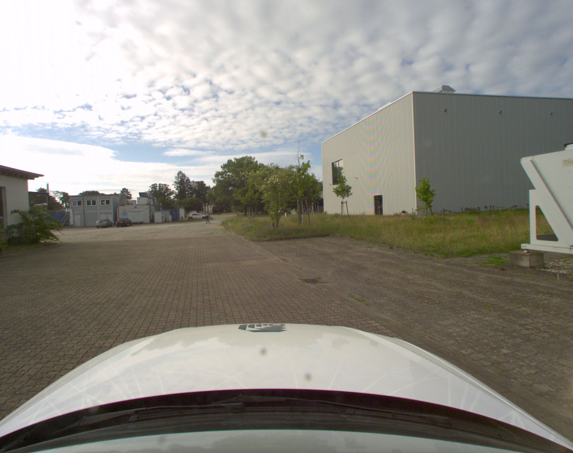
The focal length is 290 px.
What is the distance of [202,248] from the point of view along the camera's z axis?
1278cm

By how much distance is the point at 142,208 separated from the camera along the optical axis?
52586mm

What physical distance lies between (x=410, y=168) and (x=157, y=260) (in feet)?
108

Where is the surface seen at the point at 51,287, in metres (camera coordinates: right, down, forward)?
(-5.56, 1.43, 6.26)

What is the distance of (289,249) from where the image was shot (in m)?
11.9

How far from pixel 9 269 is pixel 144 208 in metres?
48.3

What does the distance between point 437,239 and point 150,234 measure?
66.7 ft

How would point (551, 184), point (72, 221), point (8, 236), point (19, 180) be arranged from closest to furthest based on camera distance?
1. point (551, 184)
2. point (8, 236)
3. point (19, 180)
4. point (72, 221)

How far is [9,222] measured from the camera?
13794 mm

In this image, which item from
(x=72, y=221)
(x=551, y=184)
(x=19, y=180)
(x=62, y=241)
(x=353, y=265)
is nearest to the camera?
(x=551, y=184)

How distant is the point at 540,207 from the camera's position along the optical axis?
6545mm

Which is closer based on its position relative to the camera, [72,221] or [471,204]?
[471,204]

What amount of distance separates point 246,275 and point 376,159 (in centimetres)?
3790

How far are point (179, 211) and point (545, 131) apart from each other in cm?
6065

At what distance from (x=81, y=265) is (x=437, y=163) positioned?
36.7m

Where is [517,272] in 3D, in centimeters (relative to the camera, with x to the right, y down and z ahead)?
(497, 97, 684)

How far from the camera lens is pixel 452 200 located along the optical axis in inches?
1420

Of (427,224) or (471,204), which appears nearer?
(427,224)

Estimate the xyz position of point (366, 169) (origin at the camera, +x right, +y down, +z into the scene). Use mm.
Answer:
(11648, -8456, 43811)

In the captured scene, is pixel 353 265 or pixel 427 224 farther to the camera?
pixel 427 224

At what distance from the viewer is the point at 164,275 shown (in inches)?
292

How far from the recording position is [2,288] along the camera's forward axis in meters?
6.28

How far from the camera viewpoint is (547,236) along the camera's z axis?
702cm
